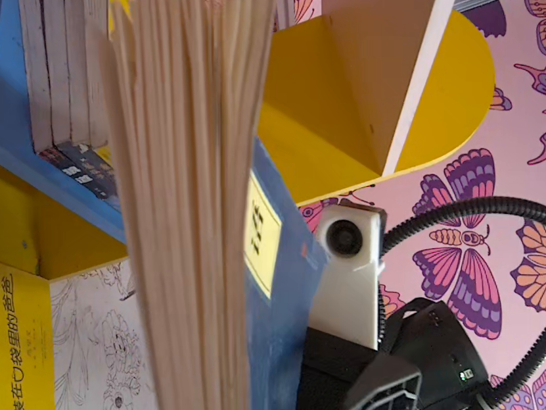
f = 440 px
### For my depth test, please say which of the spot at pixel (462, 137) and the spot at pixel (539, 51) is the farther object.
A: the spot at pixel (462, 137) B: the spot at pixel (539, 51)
B

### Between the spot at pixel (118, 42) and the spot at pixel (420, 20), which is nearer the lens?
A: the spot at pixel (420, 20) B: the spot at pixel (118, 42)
B

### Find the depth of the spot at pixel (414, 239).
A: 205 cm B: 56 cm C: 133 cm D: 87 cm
D

